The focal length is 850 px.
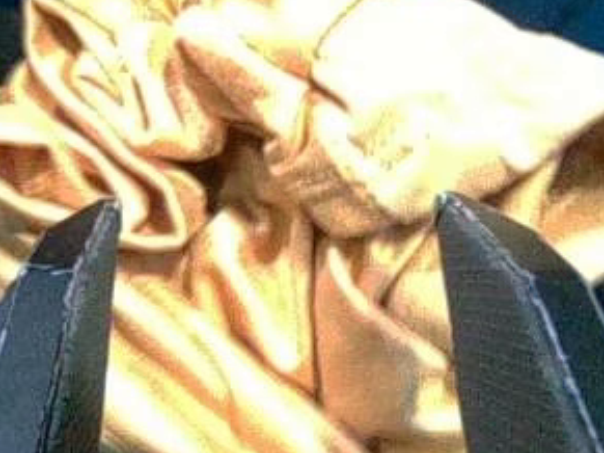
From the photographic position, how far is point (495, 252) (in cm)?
9.8

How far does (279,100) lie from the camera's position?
0.150m

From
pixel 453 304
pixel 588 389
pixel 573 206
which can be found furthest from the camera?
pixel 573 206

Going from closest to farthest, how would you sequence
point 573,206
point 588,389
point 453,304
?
point 588,389, point 453,304, point 573,206

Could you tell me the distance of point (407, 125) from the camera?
14.0 cm

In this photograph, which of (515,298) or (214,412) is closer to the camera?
(515,298)

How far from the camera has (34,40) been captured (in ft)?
0.575

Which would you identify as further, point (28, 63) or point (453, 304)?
point (28, 63)

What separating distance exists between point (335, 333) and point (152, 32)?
0.073 meters

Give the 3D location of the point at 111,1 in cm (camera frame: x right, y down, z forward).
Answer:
(-4.4, -5.2, 18.8)

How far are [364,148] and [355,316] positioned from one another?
2.9 centimetres

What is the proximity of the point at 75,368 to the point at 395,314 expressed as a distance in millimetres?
75

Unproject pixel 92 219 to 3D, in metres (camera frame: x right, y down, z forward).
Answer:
(-0.025, -0.001, 0.101)

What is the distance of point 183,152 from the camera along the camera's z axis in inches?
6.62

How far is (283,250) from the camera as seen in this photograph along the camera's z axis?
0.167 metres

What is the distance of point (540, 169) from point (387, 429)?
51 millimetres

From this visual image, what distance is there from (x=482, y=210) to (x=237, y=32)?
6.8cm

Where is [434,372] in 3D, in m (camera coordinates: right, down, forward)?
(0.021, 0.023, 0.146)

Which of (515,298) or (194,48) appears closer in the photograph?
(515,298)

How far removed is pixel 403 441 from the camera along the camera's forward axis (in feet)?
0.503

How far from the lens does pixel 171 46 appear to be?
0.167 metres

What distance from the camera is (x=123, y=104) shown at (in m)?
0.169

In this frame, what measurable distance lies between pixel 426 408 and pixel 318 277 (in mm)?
28
